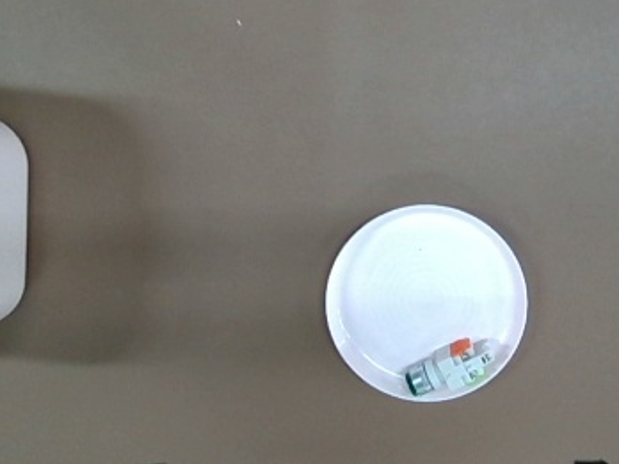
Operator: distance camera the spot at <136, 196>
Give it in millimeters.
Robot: 675
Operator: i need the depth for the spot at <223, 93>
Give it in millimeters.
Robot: 648
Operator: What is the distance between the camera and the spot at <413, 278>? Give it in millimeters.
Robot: 635
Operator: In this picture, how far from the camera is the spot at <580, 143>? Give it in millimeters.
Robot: 594
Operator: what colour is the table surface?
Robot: Greyish brown
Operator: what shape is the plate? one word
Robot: Round
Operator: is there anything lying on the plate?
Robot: Yes, a small item with white, orange and green on it is lying on the plate.
